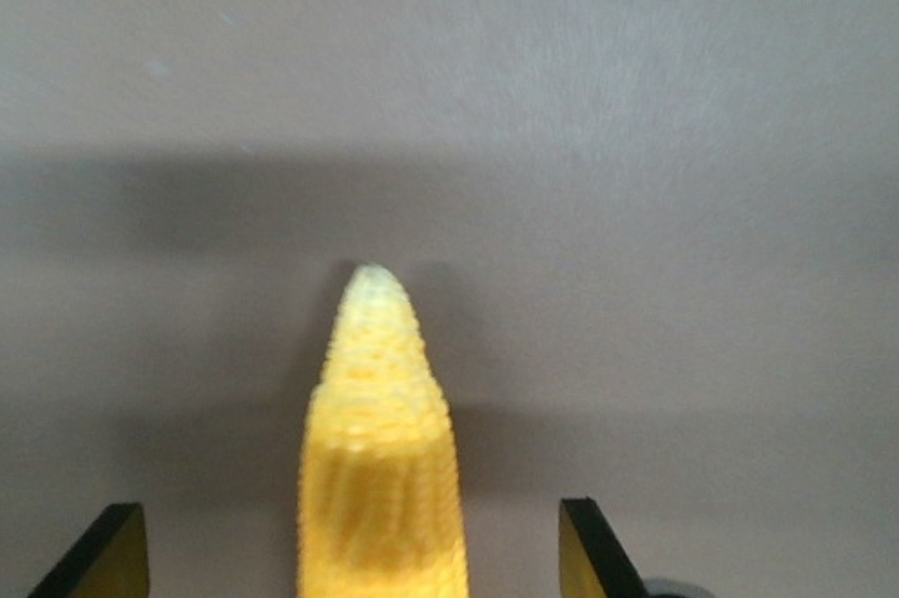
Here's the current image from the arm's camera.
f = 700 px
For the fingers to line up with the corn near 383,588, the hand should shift 0.7 centimetres to the right.
